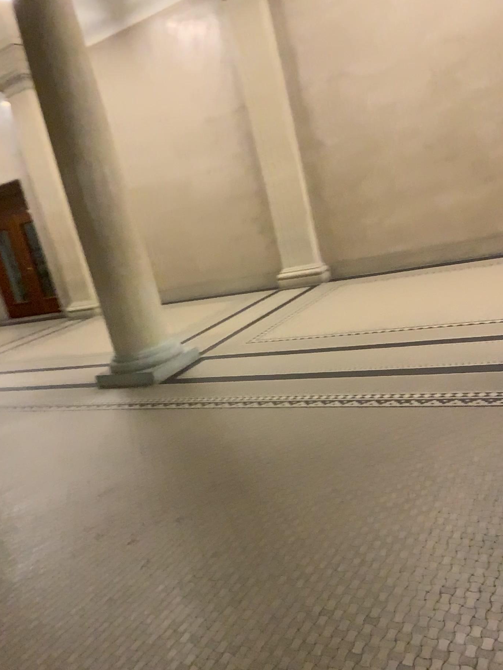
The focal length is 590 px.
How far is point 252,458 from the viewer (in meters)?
3.26

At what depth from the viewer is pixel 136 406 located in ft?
15.2

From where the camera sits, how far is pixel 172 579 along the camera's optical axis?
2.34 metres

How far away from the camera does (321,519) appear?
2519 mm

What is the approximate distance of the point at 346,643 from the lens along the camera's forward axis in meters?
1.82

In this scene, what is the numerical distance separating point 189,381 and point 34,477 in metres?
1.57

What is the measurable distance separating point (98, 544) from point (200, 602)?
0.77 meters

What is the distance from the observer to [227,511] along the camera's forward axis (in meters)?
2.76

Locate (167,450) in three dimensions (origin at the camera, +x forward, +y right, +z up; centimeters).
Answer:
(364, -52, -71)

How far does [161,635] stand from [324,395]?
219cm

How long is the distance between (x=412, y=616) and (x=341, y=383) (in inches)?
90.8

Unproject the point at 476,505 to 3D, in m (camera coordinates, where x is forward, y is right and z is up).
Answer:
(2.36, 0.90, -0.68)

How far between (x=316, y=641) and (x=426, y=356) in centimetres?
269

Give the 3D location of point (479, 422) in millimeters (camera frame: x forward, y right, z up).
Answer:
(3041, 1173, -452)

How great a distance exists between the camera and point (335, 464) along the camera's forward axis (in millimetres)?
2985

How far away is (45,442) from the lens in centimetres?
432

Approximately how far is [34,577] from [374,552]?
1478 millimetres

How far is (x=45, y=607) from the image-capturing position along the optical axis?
235cm
